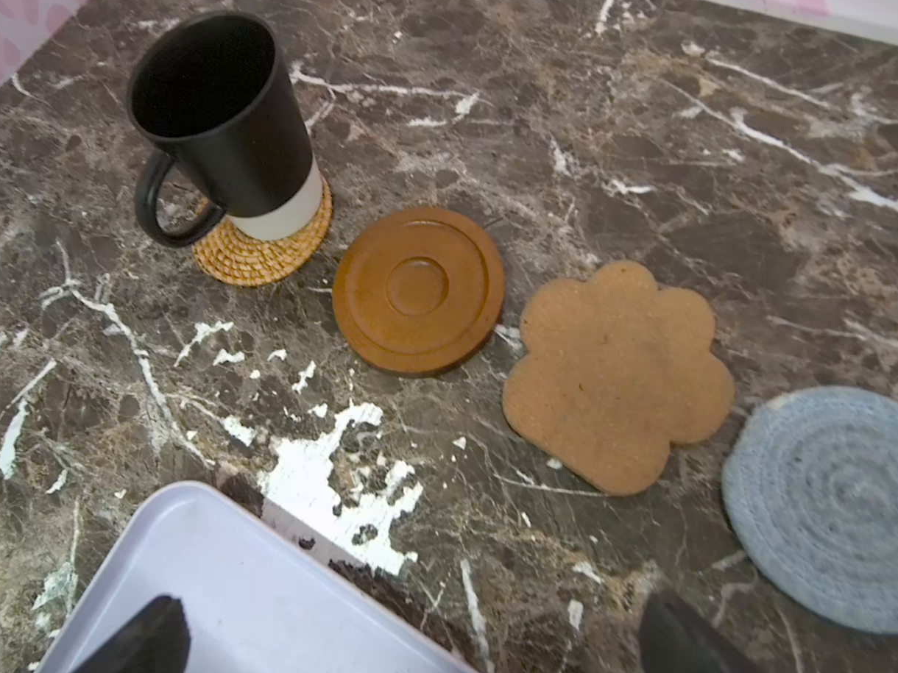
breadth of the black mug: 88 mm
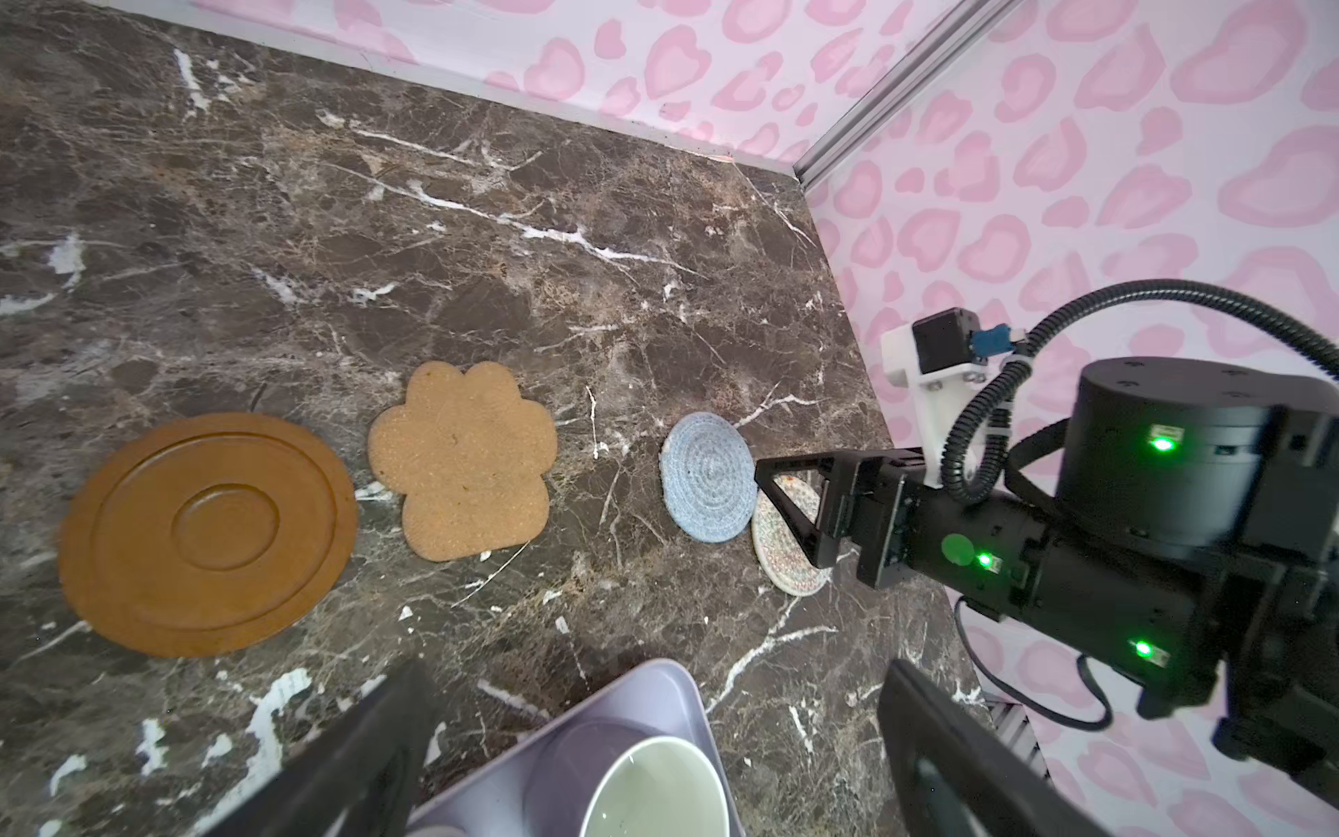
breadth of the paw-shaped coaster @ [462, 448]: 113 mm
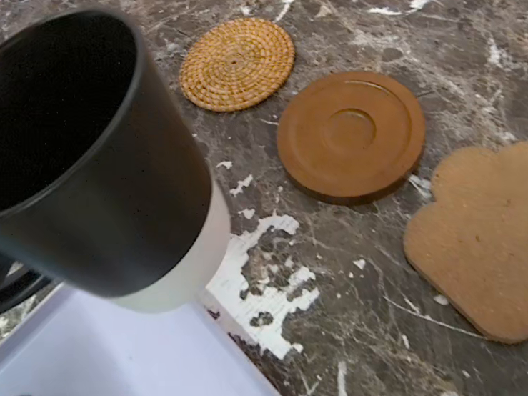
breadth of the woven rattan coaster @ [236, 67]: 105 mm
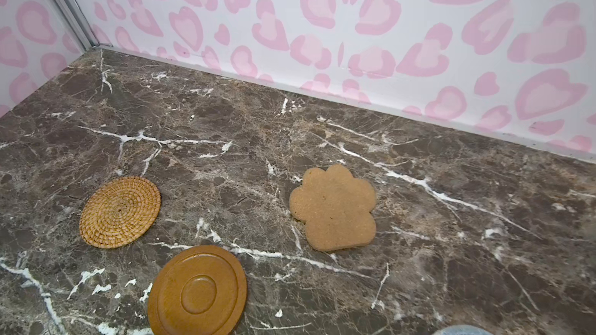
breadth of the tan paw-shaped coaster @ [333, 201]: 112 mm
